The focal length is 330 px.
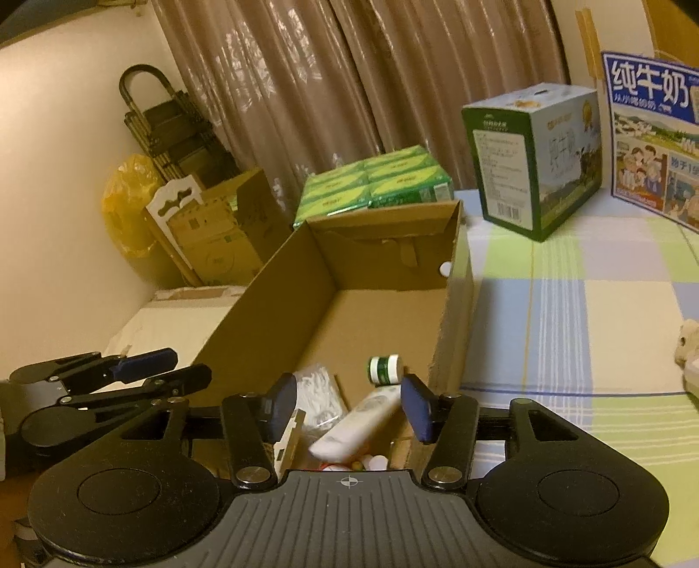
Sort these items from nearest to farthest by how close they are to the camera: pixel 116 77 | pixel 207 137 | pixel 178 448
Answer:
pixel 178 448, pixel 116 77, pixel 207 137

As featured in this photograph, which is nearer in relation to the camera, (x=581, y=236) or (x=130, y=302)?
(x=581, y=236)

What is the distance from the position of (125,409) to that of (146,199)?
1.416 meters

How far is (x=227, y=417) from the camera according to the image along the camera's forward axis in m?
0.082

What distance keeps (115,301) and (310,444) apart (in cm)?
152.2

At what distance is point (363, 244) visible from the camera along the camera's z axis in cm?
42.6

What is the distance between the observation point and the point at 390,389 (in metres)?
0.315

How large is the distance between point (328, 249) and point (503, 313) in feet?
0.825

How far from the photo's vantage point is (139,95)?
4.169ft

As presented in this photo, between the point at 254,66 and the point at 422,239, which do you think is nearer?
the point at 422,239

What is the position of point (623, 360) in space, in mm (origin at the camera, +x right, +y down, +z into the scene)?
(291, 62, 253)

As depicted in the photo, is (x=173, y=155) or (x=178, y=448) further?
(x=173, y=155)

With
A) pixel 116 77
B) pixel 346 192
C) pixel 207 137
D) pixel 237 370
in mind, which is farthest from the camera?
pixel 207 137

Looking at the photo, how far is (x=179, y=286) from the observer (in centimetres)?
150.6

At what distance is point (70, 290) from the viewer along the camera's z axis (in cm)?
109.0

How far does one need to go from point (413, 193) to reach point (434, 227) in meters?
0.143

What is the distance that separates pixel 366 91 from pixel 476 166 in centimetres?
101.6

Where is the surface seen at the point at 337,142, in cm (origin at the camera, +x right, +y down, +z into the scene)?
(-5.8, -78.9, 147.9)

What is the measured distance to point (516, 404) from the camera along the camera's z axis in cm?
8.2

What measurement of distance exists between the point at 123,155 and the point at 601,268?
190.8 cm

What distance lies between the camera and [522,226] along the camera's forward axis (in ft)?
1.467

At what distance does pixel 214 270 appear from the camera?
4.208 ft

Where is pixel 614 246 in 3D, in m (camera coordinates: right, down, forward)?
(0.397, -0.084, 0.367)
